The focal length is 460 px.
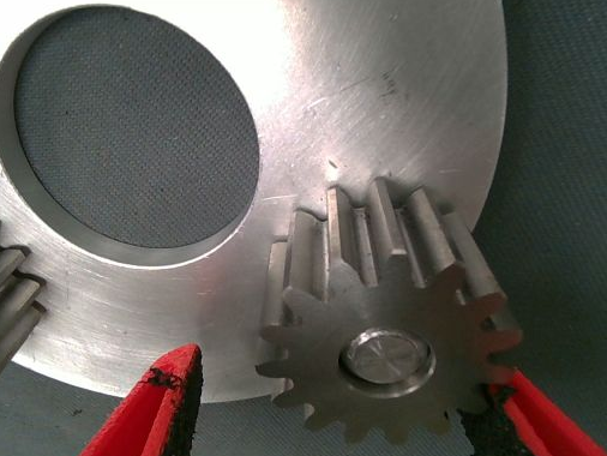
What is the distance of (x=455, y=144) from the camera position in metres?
0.09

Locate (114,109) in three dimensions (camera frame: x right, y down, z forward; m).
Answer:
(-0.038, -0.024, 0.092)

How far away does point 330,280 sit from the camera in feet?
0.23

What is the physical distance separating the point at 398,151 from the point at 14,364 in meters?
0.12

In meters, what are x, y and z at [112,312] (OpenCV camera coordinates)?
(-0.046, 0.020, 0.109)

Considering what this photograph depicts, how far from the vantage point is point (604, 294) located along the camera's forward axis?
0.362 feet

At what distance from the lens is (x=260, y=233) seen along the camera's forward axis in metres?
0.10

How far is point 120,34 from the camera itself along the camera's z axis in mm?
84

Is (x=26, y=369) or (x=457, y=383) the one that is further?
(x=26, y=369)

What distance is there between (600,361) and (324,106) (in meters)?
0.10

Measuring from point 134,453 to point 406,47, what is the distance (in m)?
0.08

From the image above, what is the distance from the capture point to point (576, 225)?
0.333ft

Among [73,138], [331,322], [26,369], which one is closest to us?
[331,322]

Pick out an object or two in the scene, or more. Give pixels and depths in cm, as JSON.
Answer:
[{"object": "small grey steel pinion", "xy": [389, 316], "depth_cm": 7.2}]

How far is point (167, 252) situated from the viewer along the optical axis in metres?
0.10

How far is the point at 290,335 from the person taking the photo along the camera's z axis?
7.5 centimetres

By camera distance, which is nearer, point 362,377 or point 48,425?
point 362,377
